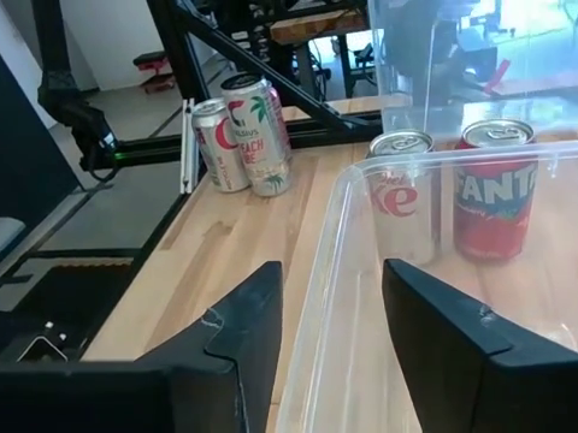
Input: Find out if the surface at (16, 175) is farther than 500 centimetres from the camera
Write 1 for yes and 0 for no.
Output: 0
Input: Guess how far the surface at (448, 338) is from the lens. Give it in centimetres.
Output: Looks like 7 centimetres.
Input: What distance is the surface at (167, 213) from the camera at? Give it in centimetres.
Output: 57 centimetres.
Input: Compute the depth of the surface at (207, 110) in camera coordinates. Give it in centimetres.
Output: 52 centimetres or so.
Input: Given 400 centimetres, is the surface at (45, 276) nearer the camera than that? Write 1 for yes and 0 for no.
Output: 1
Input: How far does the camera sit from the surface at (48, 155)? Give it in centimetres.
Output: 261 centimetres or so.
